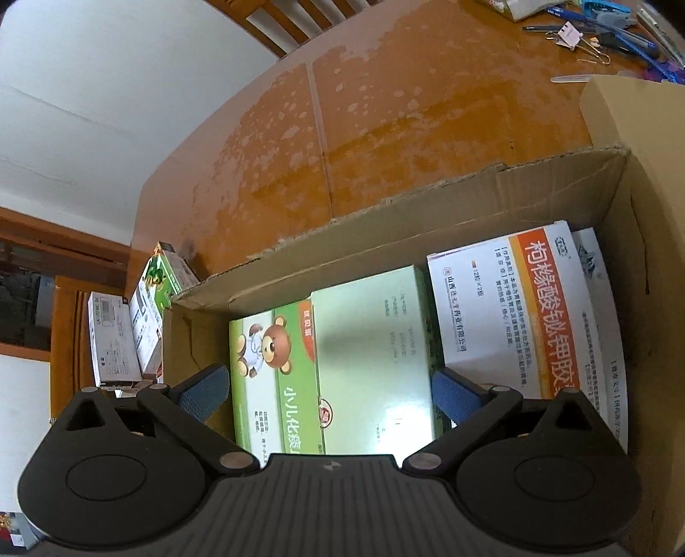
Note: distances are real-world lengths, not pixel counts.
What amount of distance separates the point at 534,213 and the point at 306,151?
0.25 meters

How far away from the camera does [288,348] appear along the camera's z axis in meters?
0.21

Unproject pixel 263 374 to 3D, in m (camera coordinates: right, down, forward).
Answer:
(-0.048, 0.057, 0.218)

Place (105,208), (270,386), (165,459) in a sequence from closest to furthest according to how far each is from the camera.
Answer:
(165,459), (270,386), (105,208)

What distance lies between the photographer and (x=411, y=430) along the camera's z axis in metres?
0.15

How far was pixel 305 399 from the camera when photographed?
0.20m

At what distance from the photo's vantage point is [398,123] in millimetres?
256

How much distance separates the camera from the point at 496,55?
0.21 meters

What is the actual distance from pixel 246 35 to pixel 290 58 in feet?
1.99

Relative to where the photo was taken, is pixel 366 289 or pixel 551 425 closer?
pixel 551 425

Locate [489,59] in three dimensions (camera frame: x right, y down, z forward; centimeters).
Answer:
(14.9, -22.1, 21.2)

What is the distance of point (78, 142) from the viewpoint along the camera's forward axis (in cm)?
95.7

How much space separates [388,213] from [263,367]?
14.4cm

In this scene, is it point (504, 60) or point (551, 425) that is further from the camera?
point (504, 60)

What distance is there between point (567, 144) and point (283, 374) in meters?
0.27

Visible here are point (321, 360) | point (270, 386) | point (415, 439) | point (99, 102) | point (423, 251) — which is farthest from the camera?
point (99, 102)

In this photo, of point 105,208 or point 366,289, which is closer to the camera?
point 366,289

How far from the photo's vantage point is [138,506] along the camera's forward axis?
38mm

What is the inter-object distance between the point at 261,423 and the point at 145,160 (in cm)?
147.6

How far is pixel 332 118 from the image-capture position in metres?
0.30

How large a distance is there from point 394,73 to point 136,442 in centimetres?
35.6

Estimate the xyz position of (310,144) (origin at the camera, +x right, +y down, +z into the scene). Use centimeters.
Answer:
(-2.2, -15.9, 31.3)

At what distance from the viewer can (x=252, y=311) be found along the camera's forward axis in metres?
0.24
